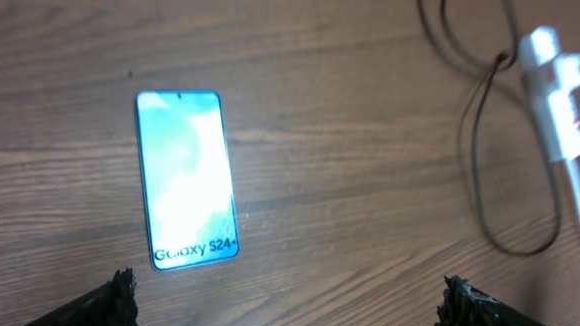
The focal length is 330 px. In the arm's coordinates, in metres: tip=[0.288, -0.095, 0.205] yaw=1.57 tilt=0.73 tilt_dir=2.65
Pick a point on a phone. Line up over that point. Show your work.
Phone: at (192, 224)
Where the gripper would land: (197, 256)
Error right in the picture: about -0.005 m
Error up in the picture: about 0.028 m
Picture right, in the arm's axes = (cos(yaw), sin(yaw)) = (cos(1.57), sin(1.57)) = (0.001, 1.000)
Picture up, in the arm's axes = (-sin(yaw), cos(yaw)) = (-1.000, 0.001)
Move = error right * picture right + error up * picture up = -0.005 * (0.001, 1.000) + 0.028 * (-1.000, 0.001) = (-0.028, -0.005) m
Goal = tip + move = (0.288, -0.095) + (-0.028, -0.005) = (0.260, -0.100) m
Distance to move = sqrt((-0.028)^2 + (-0.005)^2) = 0.028 m
Lined up already (within 0.02 m)? 0.028 >= 0.02, so no
